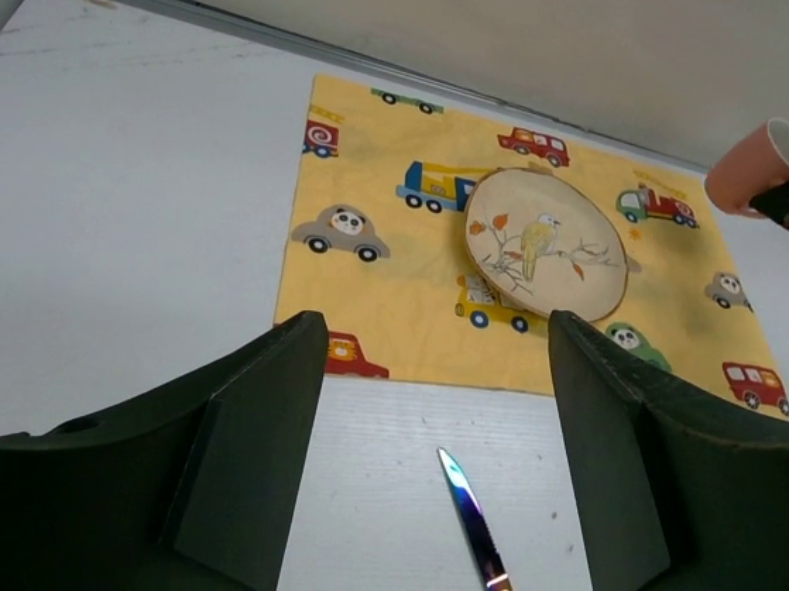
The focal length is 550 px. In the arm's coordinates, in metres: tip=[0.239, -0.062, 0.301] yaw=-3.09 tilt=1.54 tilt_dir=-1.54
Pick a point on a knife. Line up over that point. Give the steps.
Knife: pixel (487, 559)
Where the gripper would land: (295, 531)
Error right in the image ~ 0.142 m
Error up in the image ~ -0.010 m
Image right, in the arm's axes = (cos(yaw), sin(yaw)) = (cos(-3.09), sin(-3.09)) = (-0.999, -0.052)
Image up, in the arm's axes = (-sin(yaw), cos(yaw)) = (0.052, -0.999)
Move = error right * image right + error up * image up = 0.142 * (-0.999, -0.052) + (-0.010) * (0.052, -0.999) = (-0.142, 0.003) m
Goal = tip + move = (0.239, -0.062) + (-0.142, 0.003) = (0.097, -0.059) m
Length of the move = sqrt((-0.142)**2 + 0.003**2) = 0.142 m
Lined up before moving (within 0.02 m)? 0.142 >= 0.02, so no
